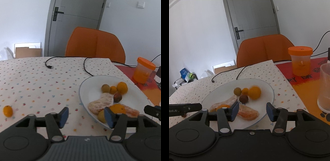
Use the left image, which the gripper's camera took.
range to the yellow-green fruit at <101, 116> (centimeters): 19.1
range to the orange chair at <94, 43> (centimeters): 71.1
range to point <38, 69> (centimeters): 35.5
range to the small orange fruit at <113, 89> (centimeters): 28.5
